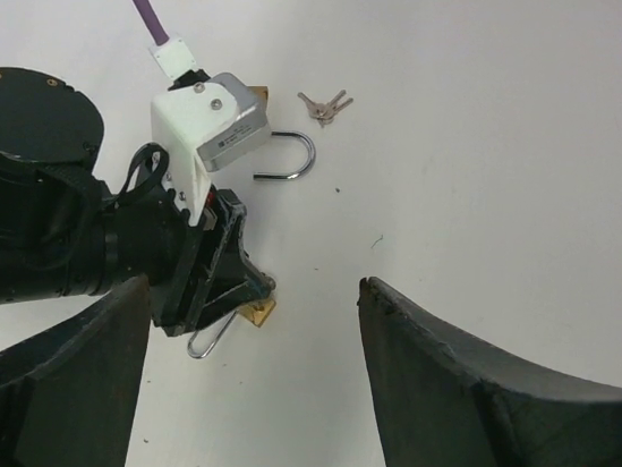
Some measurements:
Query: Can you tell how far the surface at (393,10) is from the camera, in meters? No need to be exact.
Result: 0.57 m
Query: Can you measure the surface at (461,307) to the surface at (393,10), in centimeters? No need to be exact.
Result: 35 cm
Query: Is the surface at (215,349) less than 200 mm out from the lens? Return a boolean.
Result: False
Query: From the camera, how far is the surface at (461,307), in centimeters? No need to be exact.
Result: 42 cm
